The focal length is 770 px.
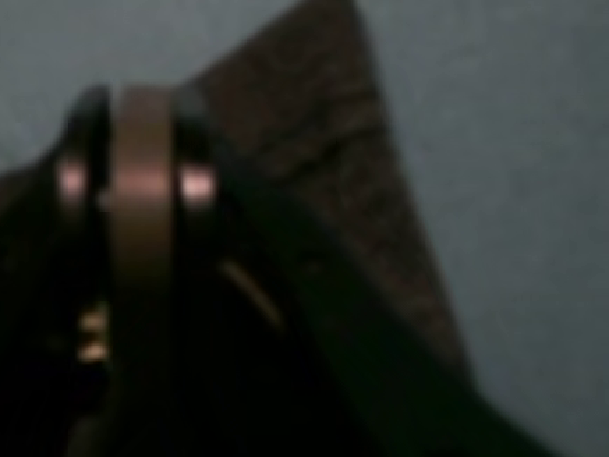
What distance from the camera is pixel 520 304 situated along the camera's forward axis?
0.11 metres

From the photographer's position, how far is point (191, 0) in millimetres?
143

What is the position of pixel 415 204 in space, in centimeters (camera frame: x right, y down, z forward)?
(1.6, -0.4, 12.0)

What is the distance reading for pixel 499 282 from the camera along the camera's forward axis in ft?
0.37

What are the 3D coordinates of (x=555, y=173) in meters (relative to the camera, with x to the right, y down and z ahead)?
(0.032, -0.008, 0.109)

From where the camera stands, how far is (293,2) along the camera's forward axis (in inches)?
5.16

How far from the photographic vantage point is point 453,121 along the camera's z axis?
0.12m

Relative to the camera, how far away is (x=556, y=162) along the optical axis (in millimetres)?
109

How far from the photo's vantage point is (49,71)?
0.534ft

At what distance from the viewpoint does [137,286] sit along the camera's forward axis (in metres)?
0.10

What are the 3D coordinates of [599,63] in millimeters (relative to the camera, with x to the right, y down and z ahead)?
(37, -22, 107)

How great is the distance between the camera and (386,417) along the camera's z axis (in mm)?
67
